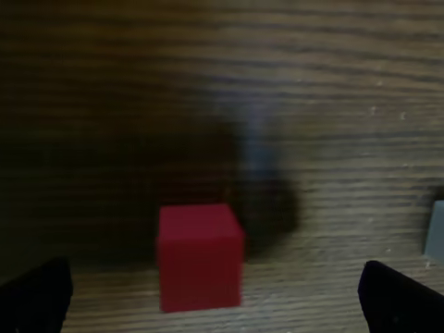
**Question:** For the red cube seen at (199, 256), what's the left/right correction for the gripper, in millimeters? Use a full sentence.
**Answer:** The side-to-side move that centers the gripper on the red cube seen at (199, 256) is 4 mm left.

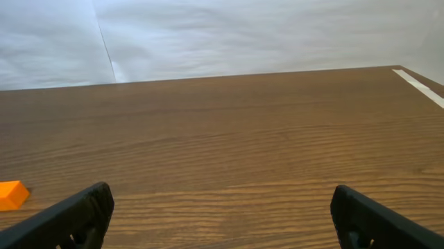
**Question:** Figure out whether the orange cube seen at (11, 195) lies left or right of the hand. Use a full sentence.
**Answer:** From the hand's current position, the orange cube seen at (11, 195) is to the left.

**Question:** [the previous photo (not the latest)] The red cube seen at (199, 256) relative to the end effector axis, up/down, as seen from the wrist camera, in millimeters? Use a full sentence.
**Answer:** Seen from the wrist camera, the red cube seen at (199, 256) sits off the gripper axis vertically, at 12 mm up.

